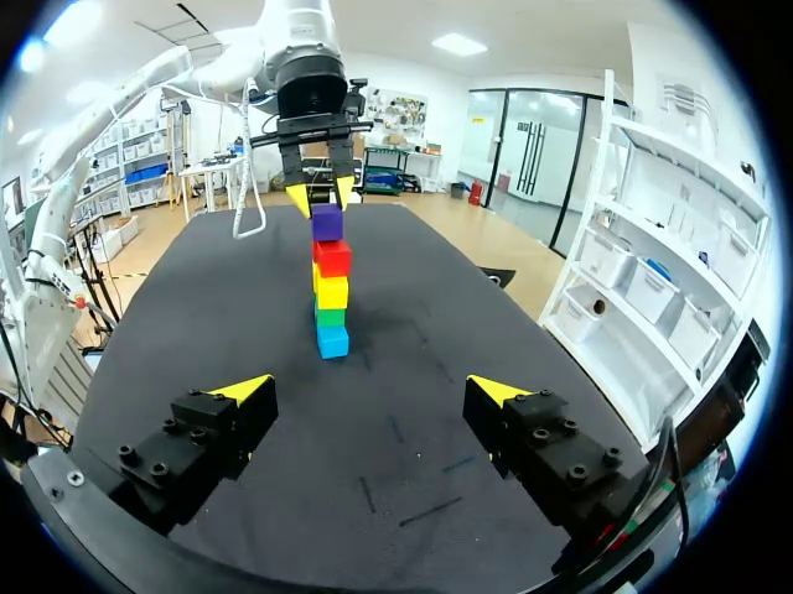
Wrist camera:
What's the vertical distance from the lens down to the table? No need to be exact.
It's 233 mm up.

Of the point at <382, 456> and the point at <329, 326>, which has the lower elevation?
It's the point at <382, 456>.

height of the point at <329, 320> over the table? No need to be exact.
Its height is 42 mm.

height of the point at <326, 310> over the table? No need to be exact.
It's 54 mm up.

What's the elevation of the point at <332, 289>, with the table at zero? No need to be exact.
It's 83 mm up.

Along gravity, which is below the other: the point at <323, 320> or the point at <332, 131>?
It's the point at <323, 320>.

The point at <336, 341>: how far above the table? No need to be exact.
Its height is 25 mm.

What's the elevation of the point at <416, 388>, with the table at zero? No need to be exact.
Its height is 0 mm.

